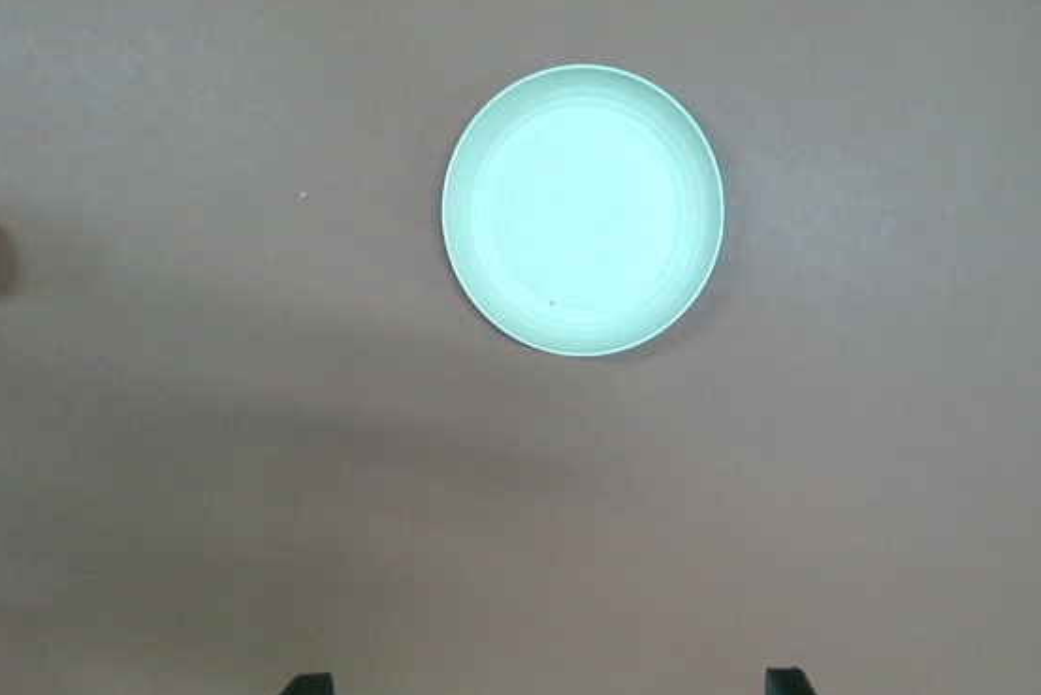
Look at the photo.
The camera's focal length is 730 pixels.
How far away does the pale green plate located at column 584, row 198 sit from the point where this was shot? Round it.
60cm.
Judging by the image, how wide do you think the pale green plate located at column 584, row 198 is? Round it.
23cm.
